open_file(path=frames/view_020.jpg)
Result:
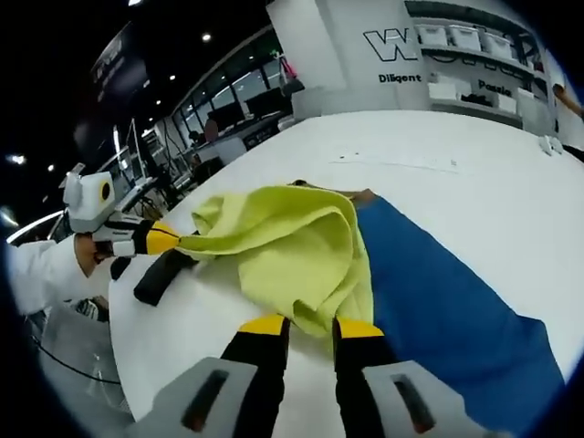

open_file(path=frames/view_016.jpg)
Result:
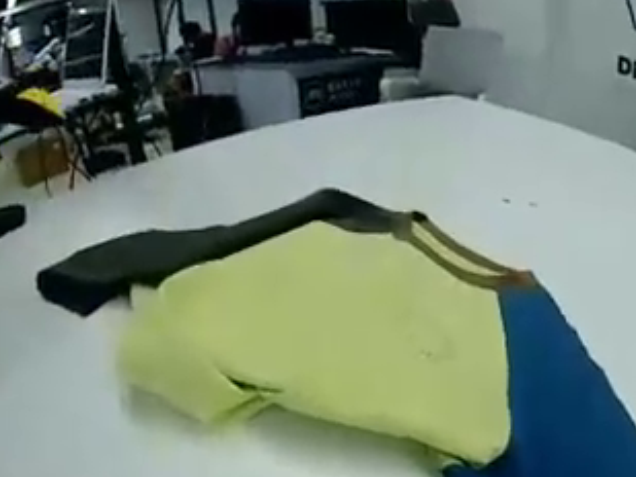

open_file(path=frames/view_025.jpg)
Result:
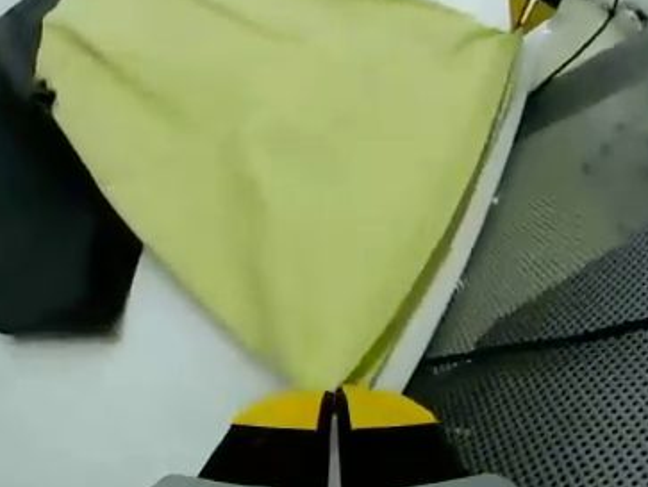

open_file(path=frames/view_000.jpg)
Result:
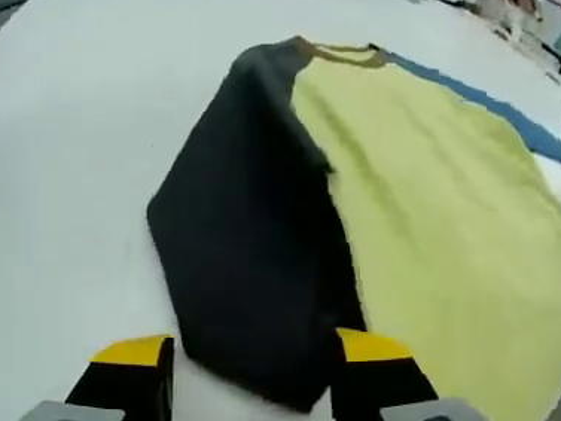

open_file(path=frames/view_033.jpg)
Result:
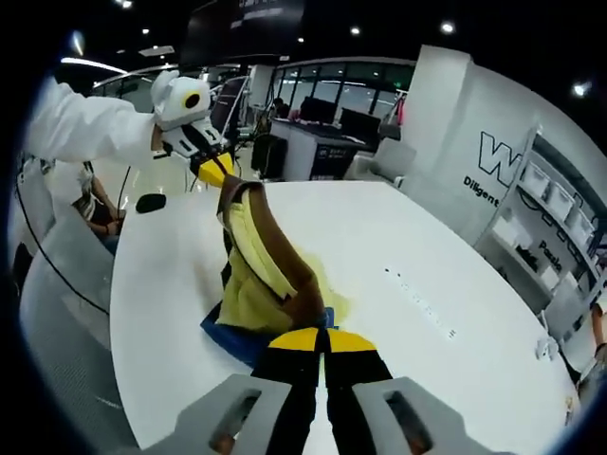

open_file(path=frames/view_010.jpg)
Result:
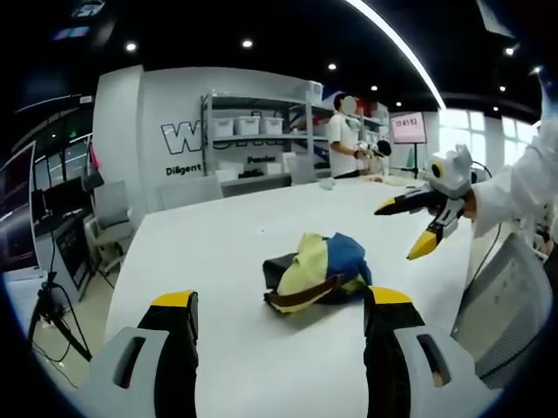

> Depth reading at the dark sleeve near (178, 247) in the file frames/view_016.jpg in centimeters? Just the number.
35.9
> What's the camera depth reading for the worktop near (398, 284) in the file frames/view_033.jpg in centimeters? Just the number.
42.8
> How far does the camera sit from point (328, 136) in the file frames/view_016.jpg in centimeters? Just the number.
72.6
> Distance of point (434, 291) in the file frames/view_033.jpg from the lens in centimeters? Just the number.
43.5
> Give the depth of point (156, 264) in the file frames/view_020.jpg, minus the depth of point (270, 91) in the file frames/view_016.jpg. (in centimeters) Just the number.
-209.1
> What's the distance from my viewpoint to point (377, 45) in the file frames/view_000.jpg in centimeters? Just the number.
40.7
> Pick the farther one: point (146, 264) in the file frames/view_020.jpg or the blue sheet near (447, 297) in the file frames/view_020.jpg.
point (146, 264) in the file frames/view_020.jpg
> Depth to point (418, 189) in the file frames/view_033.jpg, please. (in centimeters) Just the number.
230.8
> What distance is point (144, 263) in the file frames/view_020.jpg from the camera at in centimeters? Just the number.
32.8
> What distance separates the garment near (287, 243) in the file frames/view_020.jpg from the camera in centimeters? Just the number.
14.8
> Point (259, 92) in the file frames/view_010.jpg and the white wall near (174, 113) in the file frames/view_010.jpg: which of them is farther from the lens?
point (259, 92) in the file frames/view_010.jpg
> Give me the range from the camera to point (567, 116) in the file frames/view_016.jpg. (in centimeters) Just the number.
225.2
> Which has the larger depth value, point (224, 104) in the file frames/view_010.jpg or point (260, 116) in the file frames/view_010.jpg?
point (260, 116) in the file frames/view_010.jpg
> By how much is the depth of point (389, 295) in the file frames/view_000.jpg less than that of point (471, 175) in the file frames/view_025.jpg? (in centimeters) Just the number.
5.0
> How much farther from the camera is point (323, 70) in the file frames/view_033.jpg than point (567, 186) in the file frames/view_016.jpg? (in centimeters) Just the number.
324.3
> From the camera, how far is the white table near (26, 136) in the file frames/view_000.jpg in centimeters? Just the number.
18.4
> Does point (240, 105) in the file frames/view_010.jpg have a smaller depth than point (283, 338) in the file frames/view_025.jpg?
no
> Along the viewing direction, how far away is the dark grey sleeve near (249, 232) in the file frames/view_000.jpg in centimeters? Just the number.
16.9
